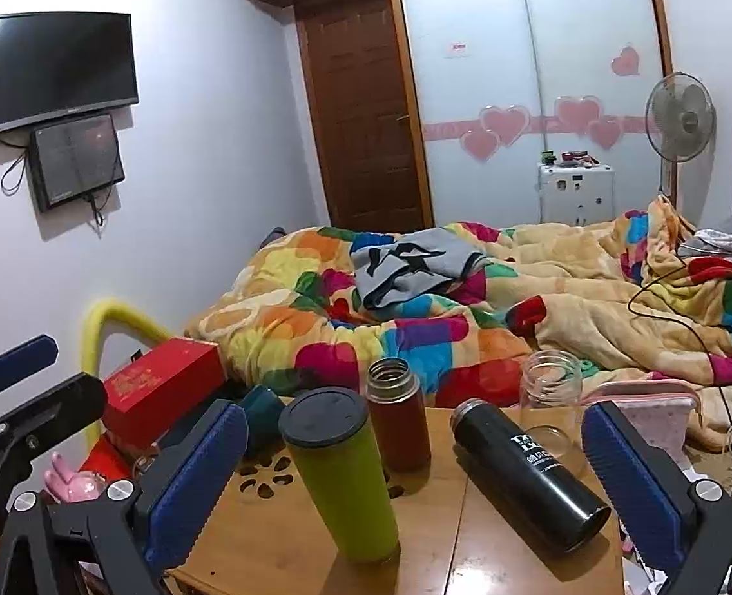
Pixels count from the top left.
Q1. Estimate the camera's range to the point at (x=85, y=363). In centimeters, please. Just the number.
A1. 121.1

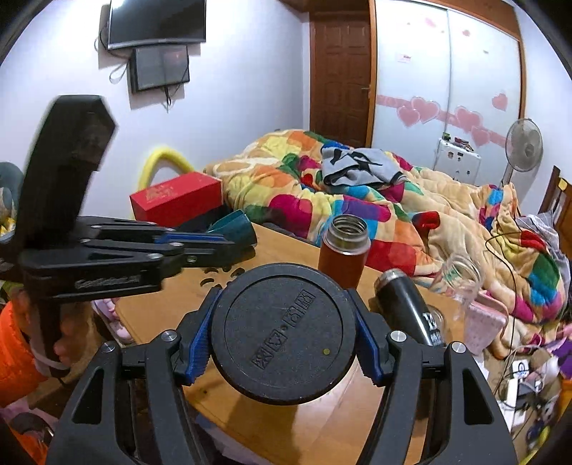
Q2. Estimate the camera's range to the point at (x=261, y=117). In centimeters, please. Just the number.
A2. 201.0

